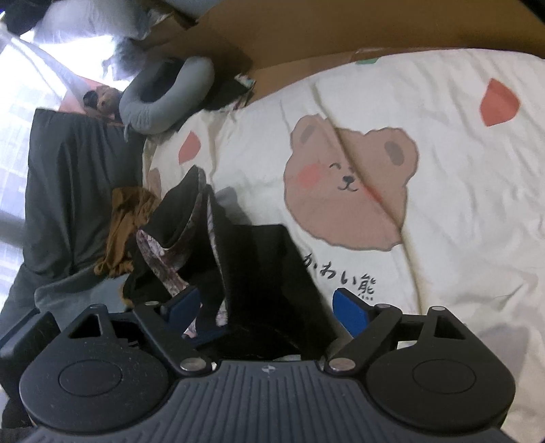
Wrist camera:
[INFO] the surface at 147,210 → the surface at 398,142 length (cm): 53.0
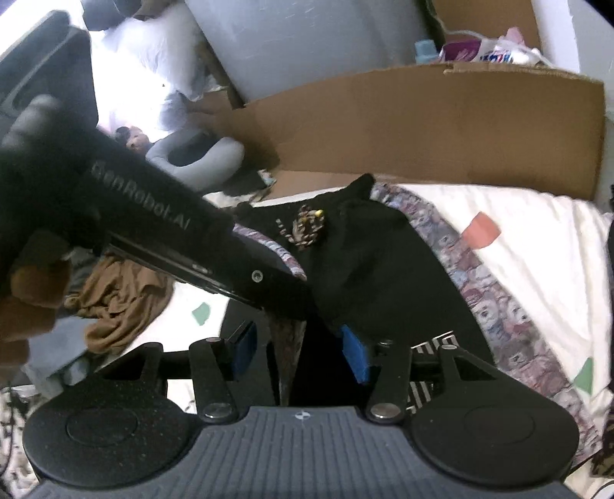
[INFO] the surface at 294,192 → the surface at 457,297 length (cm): 46.3
